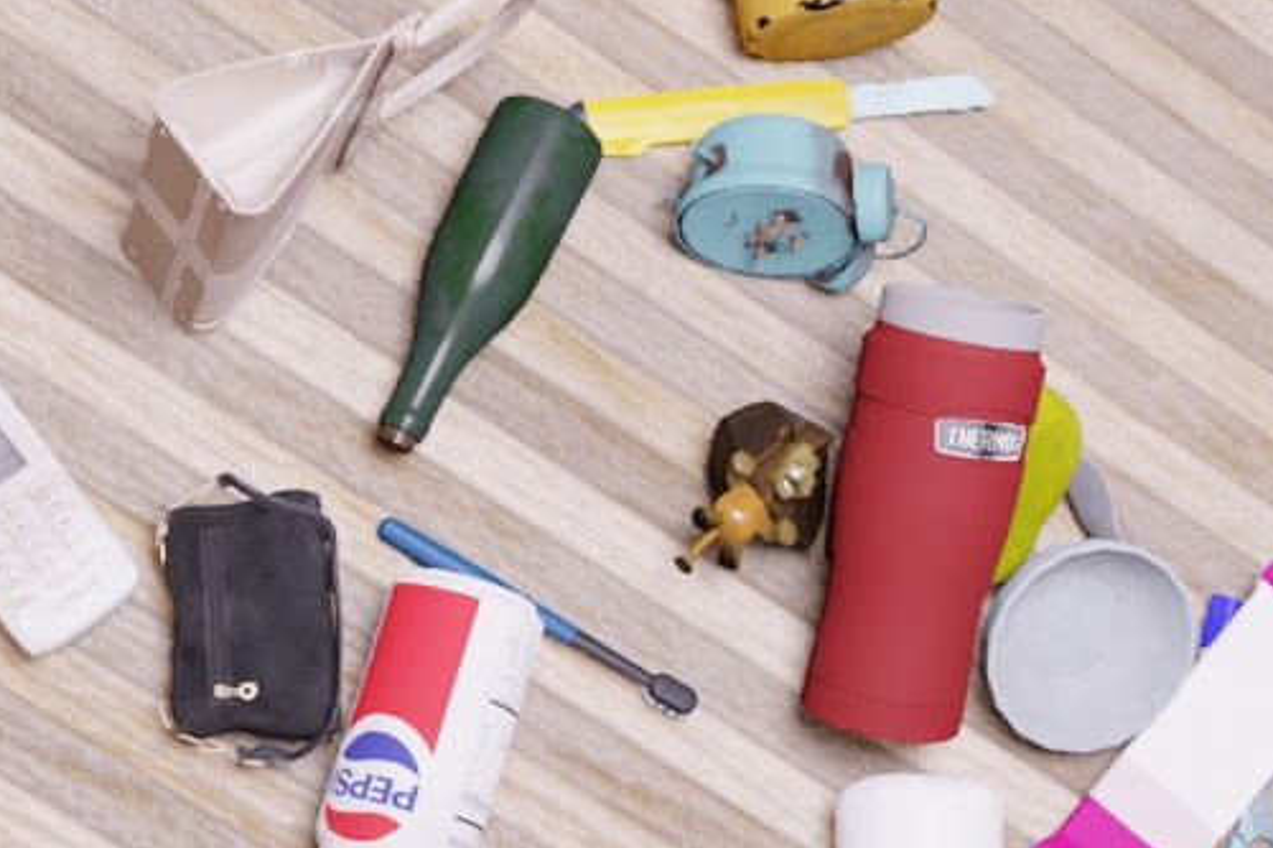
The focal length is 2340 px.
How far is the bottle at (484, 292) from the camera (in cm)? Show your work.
Edges: (563, 105), (390, 450)
True size across the view ≈ 17.7 cm
Size in pixels = sqrt((563 - 390)^2 + (450 - 105)^2) = 386 px
Distance from the camera = focal length * true size / size in pixels = 2340 * 17.7 / 386 = 107.3 cm
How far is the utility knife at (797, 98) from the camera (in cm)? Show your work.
Edges: (591, 130), (989, 87)
True size across the view ≈ 19.8 cm
Size in pixels = sqrt((989 - 591)^2 + (130 - 87)^2) = 400 px
Distance from the camera = focal length * true size / size in pixels = 2340 * 19.8 / 400 = 115.8 cm
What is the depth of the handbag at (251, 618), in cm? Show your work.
Edges: (234, 476), (245, 761)
True size across the view ≈ 12.4 cm
Size in pixels = sqrt((245 - 234)^2 + (761 - 476)^2) = 285 px
Distance from the camera = focal length * true size / size in pixels = 2340 * 12.4 / 285 = 101.8 cm
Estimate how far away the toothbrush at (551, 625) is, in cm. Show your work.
Edges: (380, 522), (695, 709)
True size across the view ≈ 16.8 cm
Size in pixels = sqrt((695 - 380)^2 + (709 - 522)^2) = 366 px
Distance from the camera = focal length * true size / size in pixels = 2340 * 16.8 / 366 = 107.4 cm
